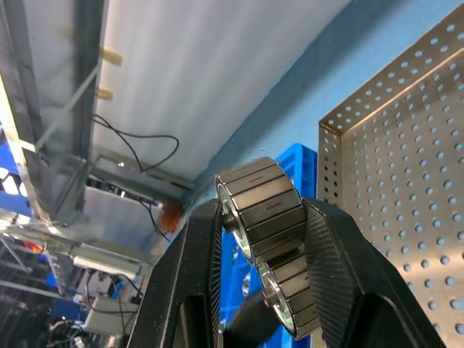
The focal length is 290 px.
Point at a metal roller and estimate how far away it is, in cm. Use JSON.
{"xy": [263, 213], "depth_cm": 9.1}
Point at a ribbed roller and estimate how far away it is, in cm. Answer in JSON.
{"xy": [287, 291], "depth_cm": 9.9}
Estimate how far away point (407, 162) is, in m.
0.278
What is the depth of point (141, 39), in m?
0.629
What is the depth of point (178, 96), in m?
0.758
